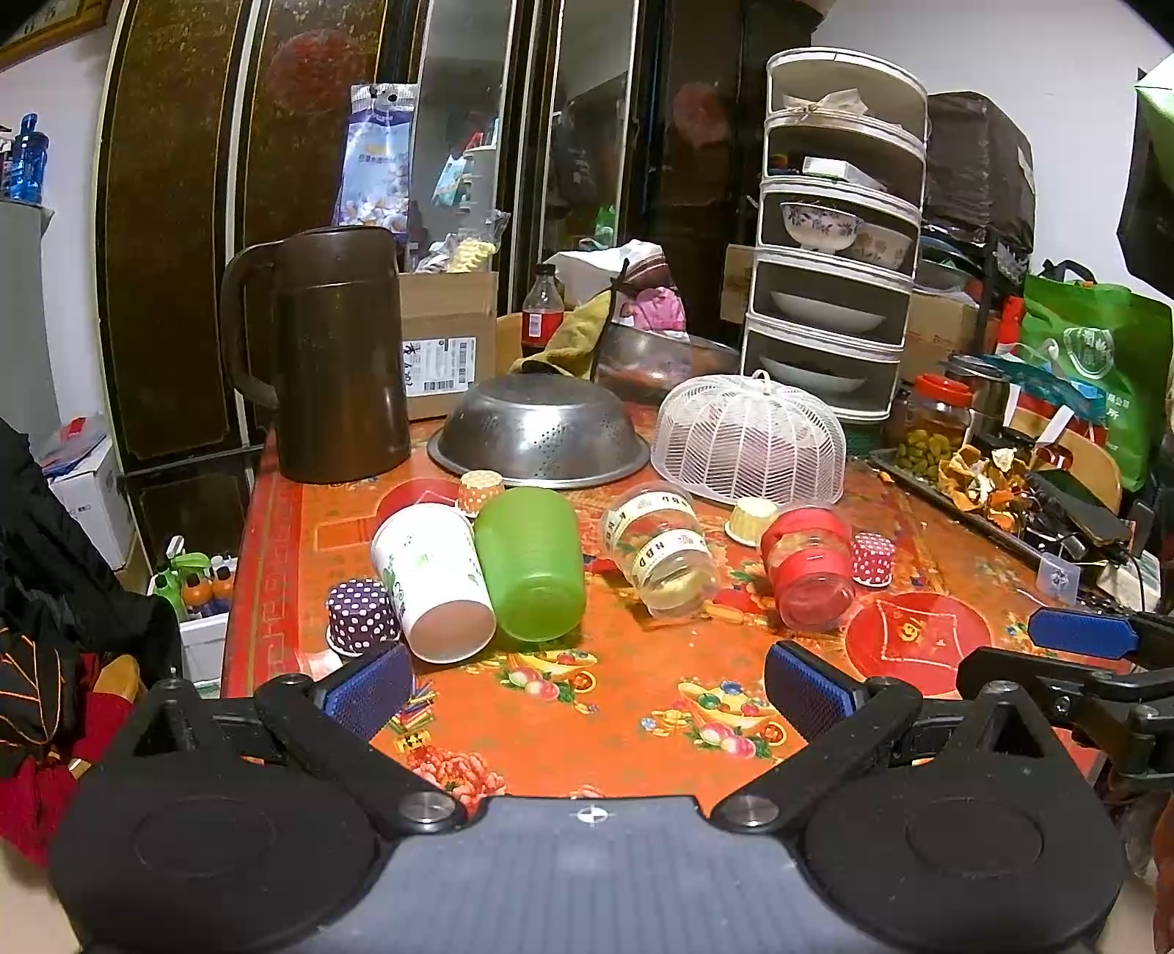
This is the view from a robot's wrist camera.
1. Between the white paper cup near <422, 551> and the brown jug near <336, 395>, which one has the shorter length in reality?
the white paper cup
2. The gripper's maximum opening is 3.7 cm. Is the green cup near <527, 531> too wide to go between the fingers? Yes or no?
yes
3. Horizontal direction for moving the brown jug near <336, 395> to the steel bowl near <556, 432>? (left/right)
right
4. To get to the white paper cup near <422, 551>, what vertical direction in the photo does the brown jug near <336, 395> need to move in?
down
